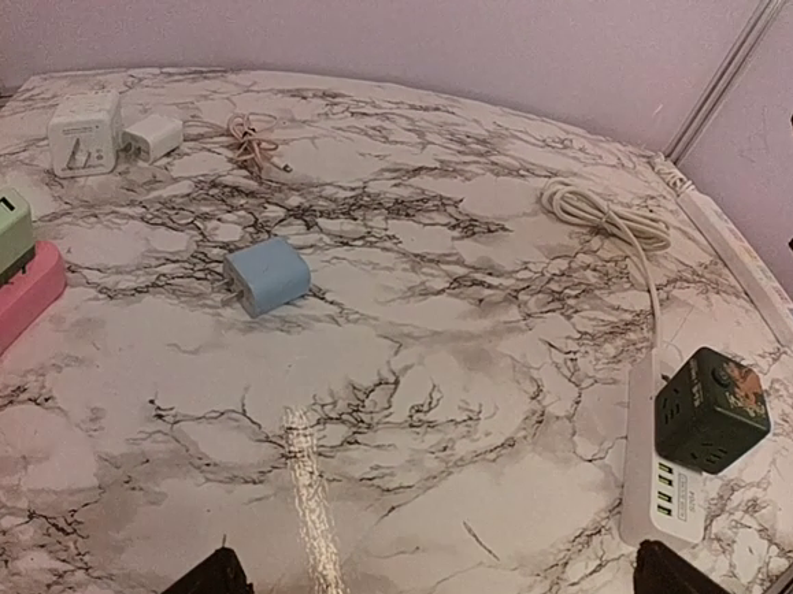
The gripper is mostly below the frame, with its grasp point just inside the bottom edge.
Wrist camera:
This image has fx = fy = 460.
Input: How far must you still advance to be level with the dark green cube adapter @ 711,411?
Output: ~0.132 meters
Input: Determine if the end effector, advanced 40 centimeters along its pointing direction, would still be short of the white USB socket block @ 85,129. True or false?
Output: false
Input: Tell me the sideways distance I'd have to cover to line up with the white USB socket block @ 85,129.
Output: 0.276 meters left
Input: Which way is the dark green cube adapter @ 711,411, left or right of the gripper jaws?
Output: right
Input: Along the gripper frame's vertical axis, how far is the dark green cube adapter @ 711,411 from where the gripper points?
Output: 0.048 meters down
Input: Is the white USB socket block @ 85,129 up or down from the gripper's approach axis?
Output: up
